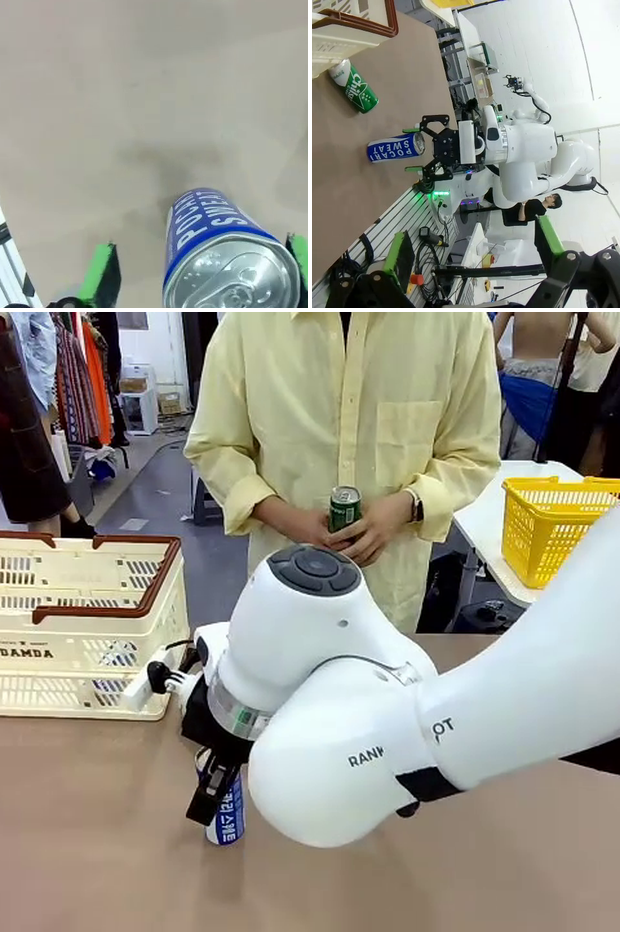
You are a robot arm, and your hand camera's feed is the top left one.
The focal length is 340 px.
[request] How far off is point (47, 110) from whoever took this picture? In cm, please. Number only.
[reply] 23.9
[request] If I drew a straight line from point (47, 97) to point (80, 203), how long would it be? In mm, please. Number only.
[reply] 79
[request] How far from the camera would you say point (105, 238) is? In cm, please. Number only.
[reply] 24.0
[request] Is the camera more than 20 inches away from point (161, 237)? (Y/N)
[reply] N
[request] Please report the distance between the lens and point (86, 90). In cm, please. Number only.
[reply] 23.7
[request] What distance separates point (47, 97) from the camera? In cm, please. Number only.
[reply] 23.9
